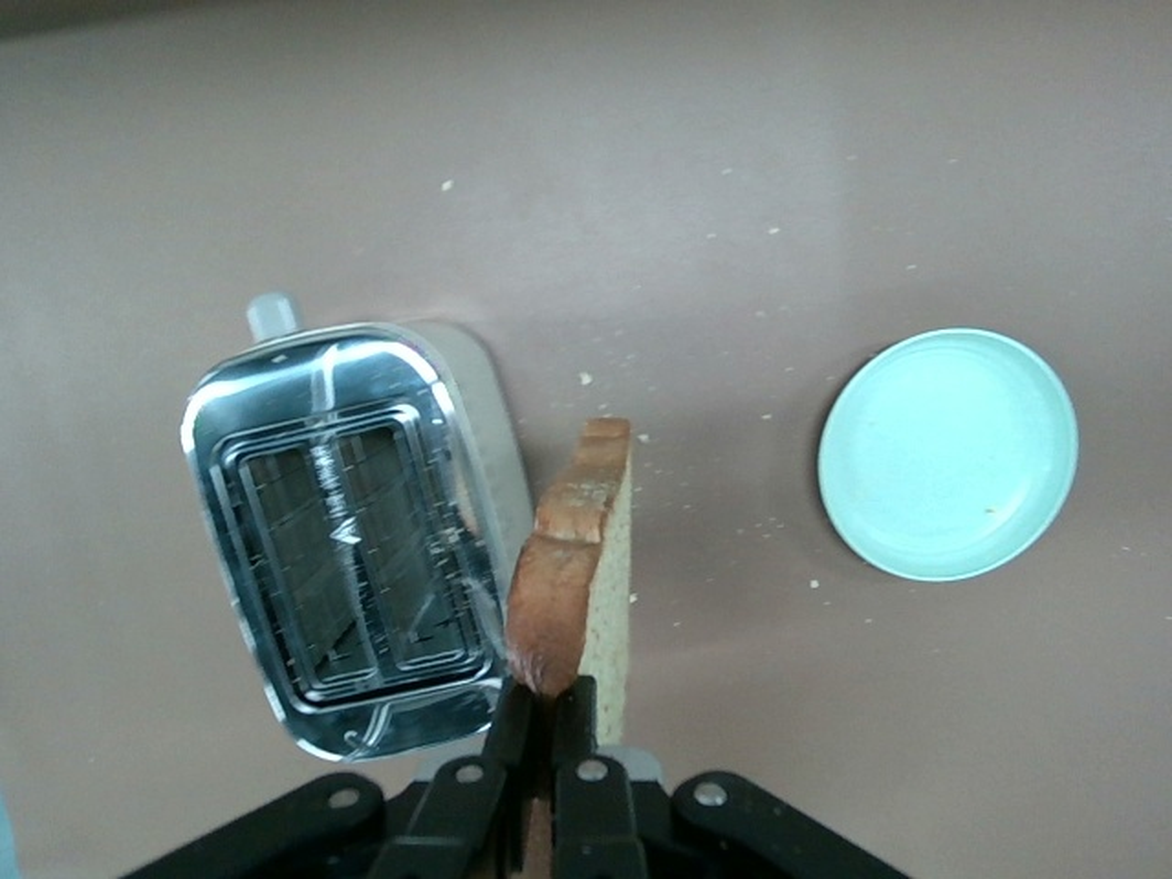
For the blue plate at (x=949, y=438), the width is 20 cm.
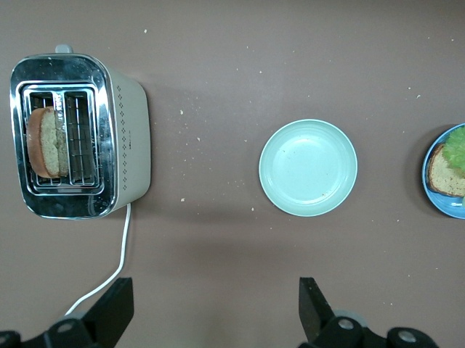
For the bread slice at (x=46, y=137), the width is 5 cm.
